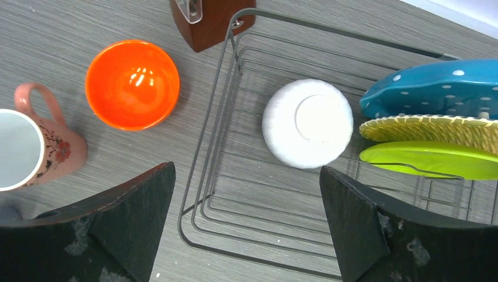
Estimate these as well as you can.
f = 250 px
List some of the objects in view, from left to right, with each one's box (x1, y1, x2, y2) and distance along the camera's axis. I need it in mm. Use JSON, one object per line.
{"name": "pink mug", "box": [0, 83, 87, 192], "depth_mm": 322}
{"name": "orange bowl", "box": [85, 39, 180, 130], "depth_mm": 332}
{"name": "metal wire dish rack", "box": [178, 9, 497, 280], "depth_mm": 360}
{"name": "white bowl", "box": [262, 79, 354, 169], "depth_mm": 279}
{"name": "green plate", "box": [359, 141, 498, 180], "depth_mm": 269}
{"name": "yellow patterned plate", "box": [359, 115, 498, 154], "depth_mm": 216}
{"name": "blue polka dot plate", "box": [360, 59, 498, 119], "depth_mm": 210}

